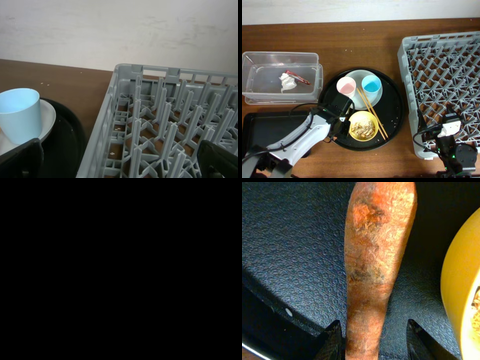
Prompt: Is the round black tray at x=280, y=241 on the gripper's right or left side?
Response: left

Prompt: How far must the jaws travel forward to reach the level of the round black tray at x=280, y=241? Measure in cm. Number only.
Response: 1.9

